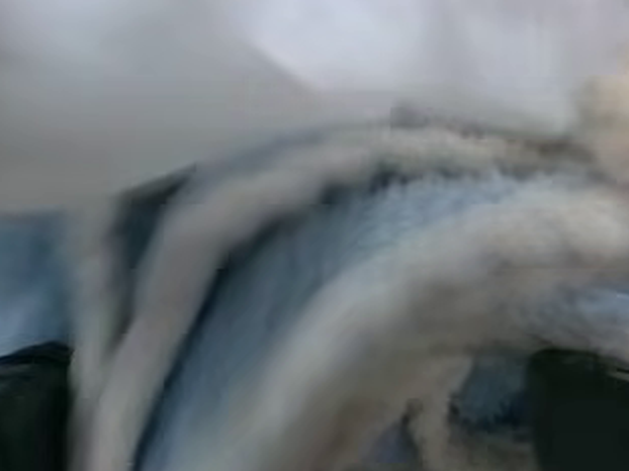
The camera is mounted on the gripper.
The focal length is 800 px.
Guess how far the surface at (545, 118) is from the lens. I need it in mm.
93 millimetres

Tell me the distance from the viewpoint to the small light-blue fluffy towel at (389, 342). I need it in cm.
7.9 centimetres

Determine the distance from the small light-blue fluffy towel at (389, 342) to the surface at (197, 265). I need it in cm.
2.1 centimetres

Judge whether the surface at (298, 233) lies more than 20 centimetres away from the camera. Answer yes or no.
no

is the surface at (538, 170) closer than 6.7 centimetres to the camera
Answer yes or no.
no

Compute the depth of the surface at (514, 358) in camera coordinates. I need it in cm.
9.6 centimetres

